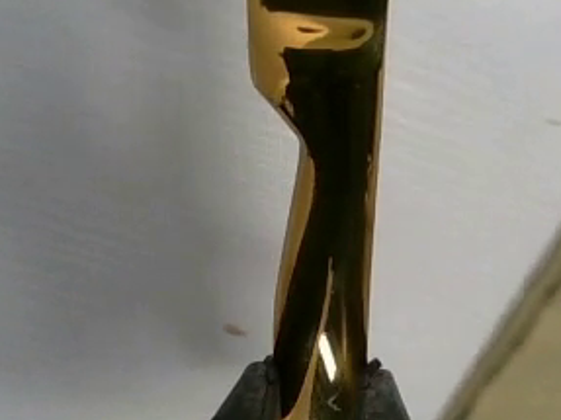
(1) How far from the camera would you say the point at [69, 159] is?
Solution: About 18.2 centimeters from the camera.
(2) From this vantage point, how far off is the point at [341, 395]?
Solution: The camera is 13.4 centimeters from the point at [341, 395].
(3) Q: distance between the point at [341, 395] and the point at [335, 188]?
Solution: Around 3.9 centimeters, point to point.
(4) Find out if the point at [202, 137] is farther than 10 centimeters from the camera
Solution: yes
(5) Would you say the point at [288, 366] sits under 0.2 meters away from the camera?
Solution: yes
